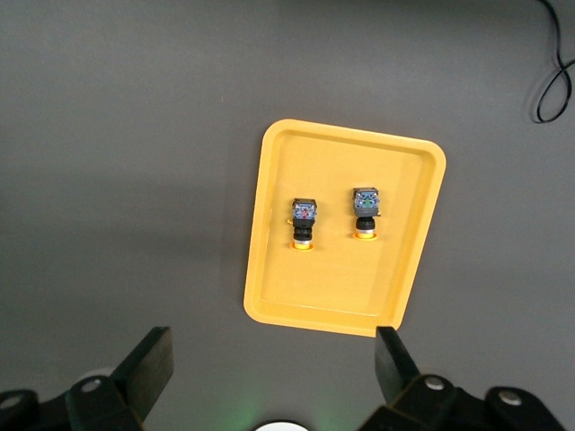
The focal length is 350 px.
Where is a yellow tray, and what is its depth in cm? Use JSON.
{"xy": [348, 286], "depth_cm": 58.9}
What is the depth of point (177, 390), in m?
0.662
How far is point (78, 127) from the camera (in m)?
0.511
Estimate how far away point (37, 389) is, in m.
0.664
